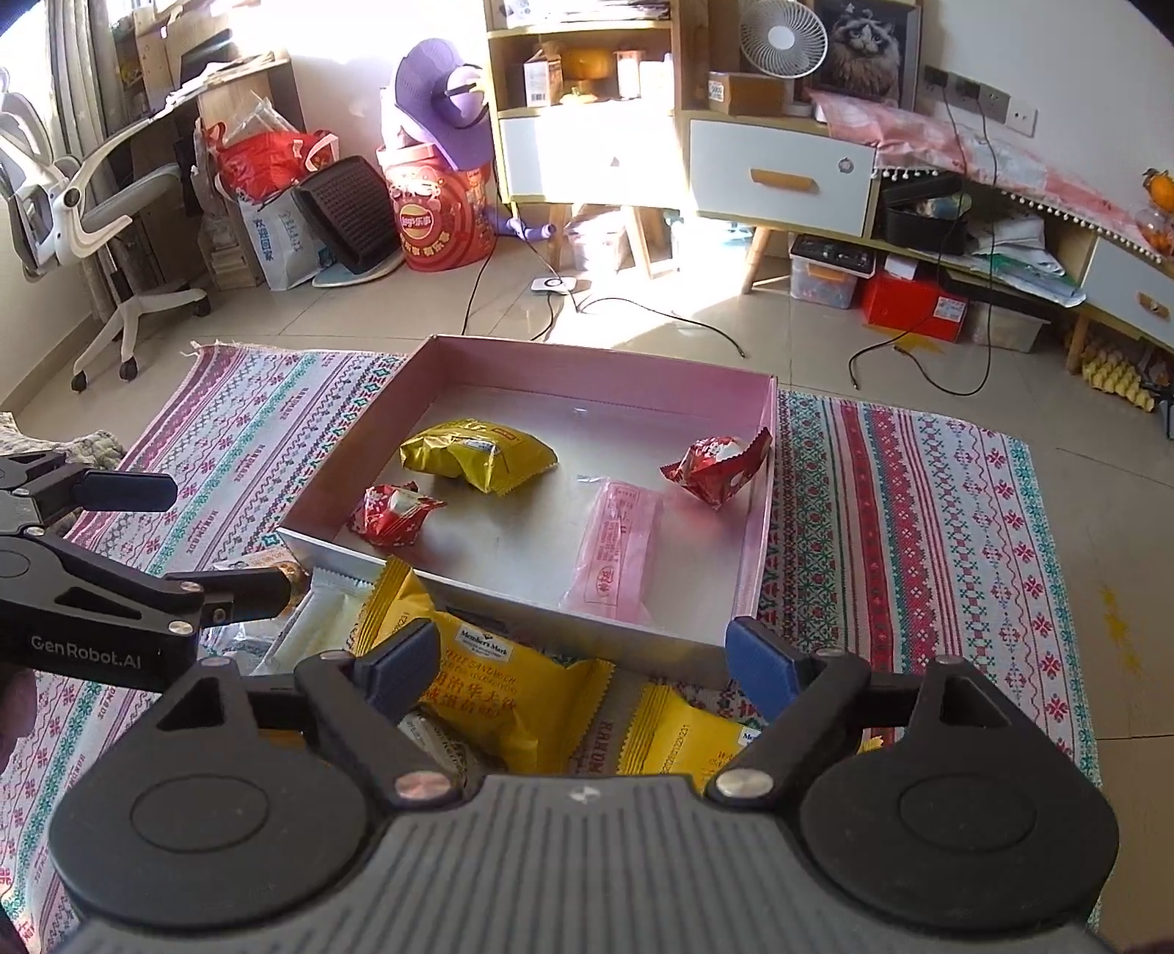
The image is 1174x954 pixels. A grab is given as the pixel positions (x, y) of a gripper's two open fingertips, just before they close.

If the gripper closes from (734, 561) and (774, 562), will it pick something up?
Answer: Yes

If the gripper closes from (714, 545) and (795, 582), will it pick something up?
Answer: Yes

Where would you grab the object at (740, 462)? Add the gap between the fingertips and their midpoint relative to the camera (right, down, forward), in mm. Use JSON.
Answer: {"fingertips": [[733, 540], [778, 549]], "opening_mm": 25, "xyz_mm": [93, 24, 282]}

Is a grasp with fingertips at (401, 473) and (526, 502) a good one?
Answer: Yes

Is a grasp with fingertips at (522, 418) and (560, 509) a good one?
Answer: No

